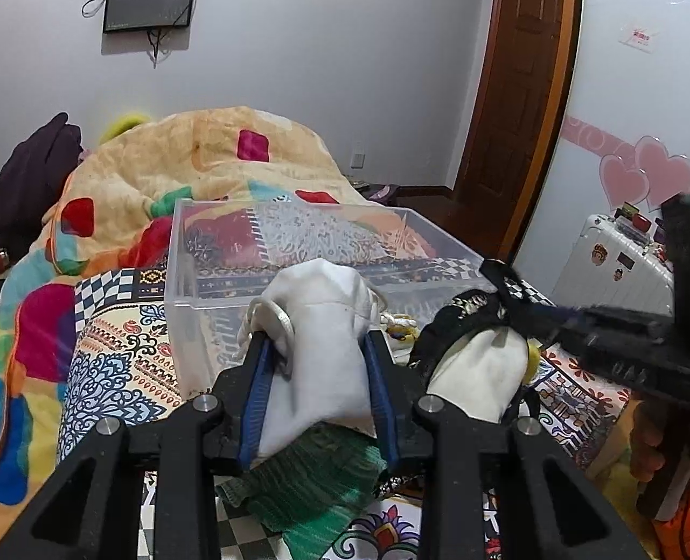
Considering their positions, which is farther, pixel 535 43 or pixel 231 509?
pixel 535 43

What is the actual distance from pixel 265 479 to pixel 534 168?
56.67 inches

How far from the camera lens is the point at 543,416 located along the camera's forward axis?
0.22m

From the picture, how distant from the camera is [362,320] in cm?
11.6

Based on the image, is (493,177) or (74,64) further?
(493,177)

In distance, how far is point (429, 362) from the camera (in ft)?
0.53

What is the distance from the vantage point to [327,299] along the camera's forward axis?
0.368 ft

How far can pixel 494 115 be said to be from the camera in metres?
1.90

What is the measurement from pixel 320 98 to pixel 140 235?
4.752ft

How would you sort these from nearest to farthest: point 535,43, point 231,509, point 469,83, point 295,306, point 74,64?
1. point 295,306
2. point 231,509
3. point 74,64
4. point 535,43
5. point 469,83

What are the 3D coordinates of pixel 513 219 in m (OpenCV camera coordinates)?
(0.759, -0.256, 1.329)

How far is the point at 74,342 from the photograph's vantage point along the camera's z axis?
0.33 metres

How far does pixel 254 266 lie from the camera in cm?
34.4

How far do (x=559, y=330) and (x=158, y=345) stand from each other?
27.1 cm

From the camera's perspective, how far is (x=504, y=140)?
6.154ft

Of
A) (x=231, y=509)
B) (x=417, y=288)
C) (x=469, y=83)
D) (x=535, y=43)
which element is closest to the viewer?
(x=231, y=509)

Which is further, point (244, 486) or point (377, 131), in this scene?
point (377, 131)

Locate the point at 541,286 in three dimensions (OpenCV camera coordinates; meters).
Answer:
(0.875, 0.042, 1.292)

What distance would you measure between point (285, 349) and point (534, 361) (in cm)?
21.7

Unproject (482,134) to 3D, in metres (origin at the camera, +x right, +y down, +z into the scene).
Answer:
(0.988, -1.001, 2.031)

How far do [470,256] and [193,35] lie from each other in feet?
5.05

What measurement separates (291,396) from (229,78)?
164.1cm

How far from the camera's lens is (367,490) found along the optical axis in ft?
0.43
